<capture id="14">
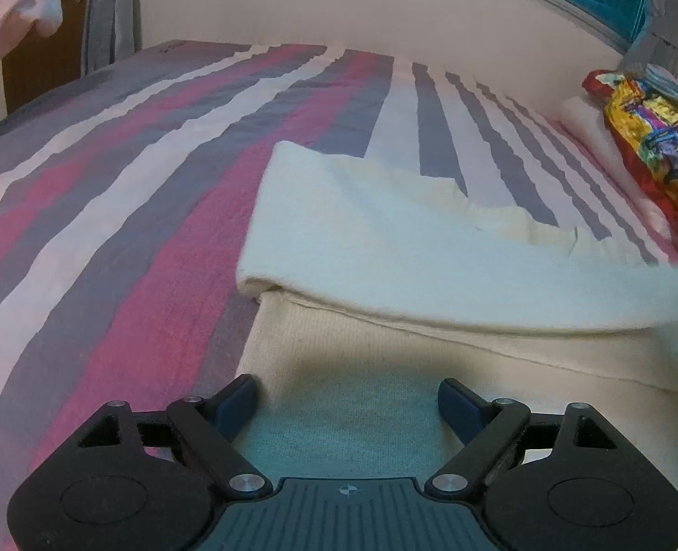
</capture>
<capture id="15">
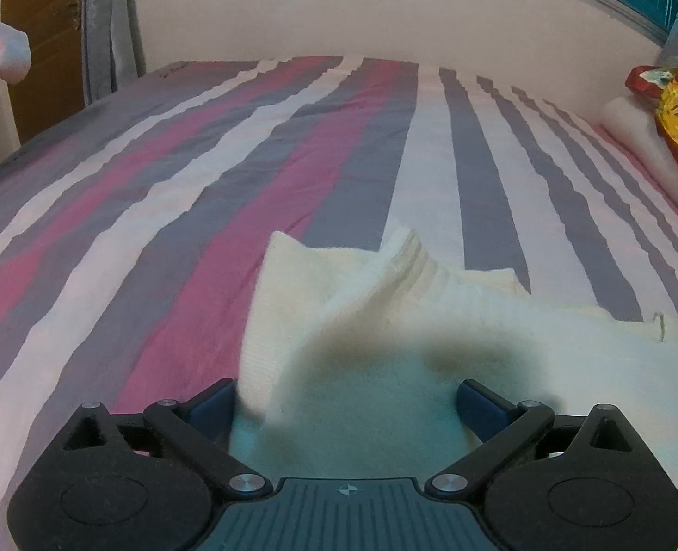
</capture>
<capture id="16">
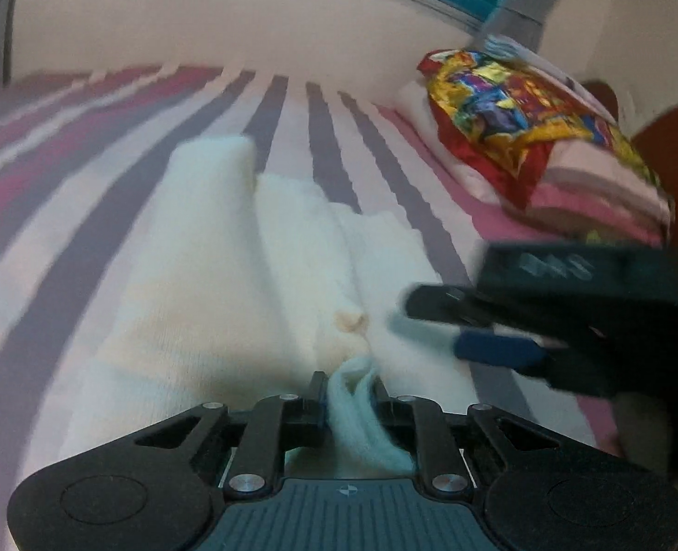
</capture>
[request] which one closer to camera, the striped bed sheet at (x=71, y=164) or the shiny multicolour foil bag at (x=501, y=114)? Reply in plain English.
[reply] That's the striped bed sheet.
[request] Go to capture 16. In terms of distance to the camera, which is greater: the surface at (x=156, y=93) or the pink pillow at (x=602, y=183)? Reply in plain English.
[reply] Probably the surface at (x=156, y=93).
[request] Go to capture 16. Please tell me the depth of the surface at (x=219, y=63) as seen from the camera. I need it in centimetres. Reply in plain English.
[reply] That's 89.0 centimeters.
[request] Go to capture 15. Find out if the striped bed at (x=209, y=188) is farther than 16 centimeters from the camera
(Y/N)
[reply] Y.
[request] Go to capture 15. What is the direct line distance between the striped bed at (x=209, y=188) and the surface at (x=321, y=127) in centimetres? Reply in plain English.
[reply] Roughly 17.3 centimeters in a straight line.
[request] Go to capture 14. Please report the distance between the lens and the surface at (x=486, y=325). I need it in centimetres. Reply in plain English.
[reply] The depth is 16.7 centimeters.
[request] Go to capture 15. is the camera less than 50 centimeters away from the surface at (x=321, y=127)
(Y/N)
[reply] Y.
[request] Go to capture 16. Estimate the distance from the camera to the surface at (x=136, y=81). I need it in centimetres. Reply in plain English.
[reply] Somewhere near 65.3 centimeters.
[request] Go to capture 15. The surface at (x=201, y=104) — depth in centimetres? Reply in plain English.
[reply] Roughly 48.2 centimeters.
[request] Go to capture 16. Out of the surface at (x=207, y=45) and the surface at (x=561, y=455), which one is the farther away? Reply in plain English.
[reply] That's the surface at (x=207, y=45).
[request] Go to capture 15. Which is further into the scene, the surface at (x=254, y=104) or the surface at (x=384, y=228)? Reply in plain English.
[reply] The farther one is the surface at (x=254, y=104).
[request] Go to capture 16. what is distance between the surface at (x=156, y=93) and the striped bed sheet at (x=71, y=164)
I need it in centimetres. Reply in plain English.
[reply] They're about 40.3 centimeters apart.
